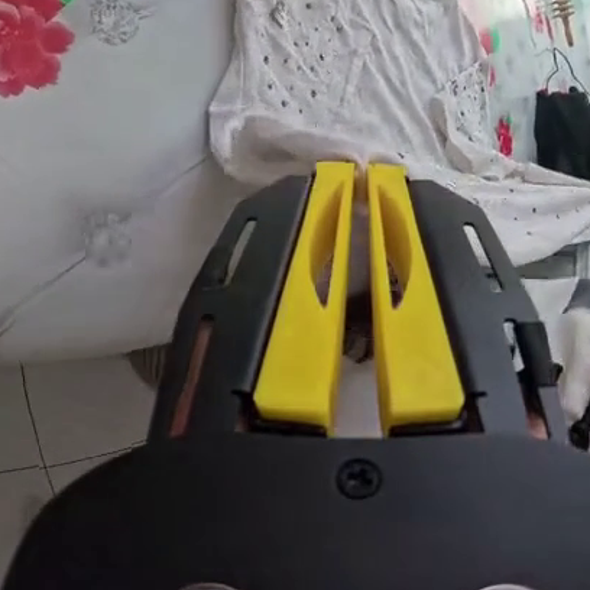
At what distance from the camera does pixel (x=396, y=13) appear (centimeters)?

43.7

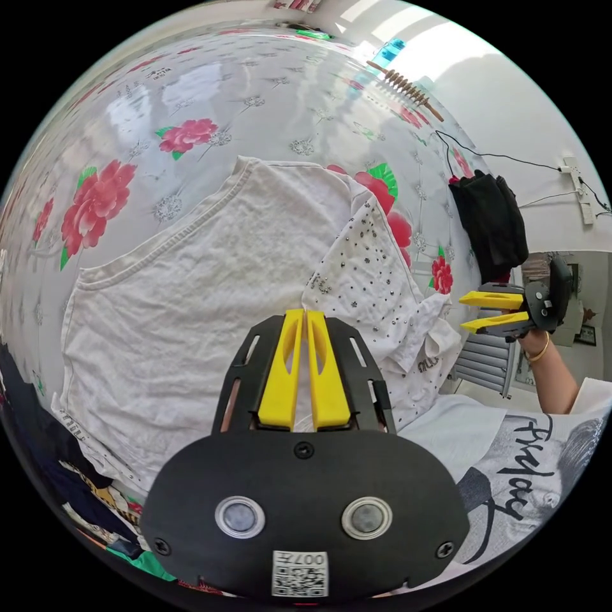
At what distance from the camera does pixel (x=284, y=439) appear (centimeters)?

4.9

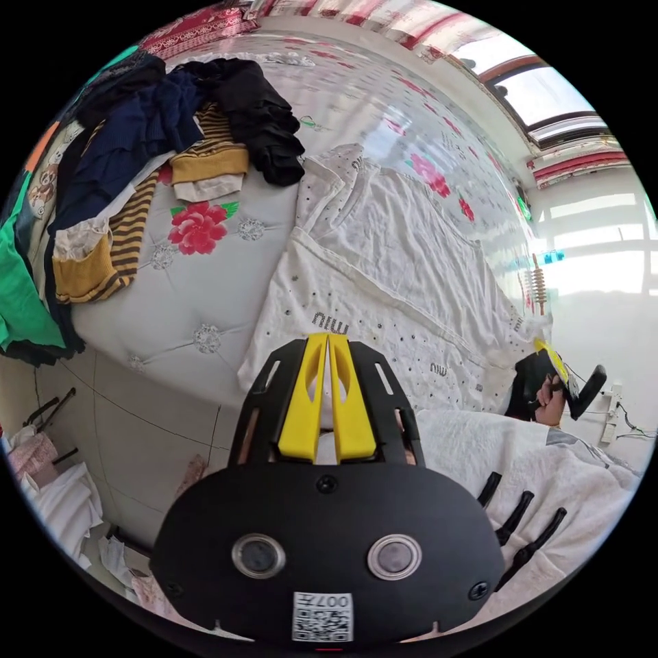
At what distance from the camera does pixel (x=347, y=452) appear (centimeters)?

6.0

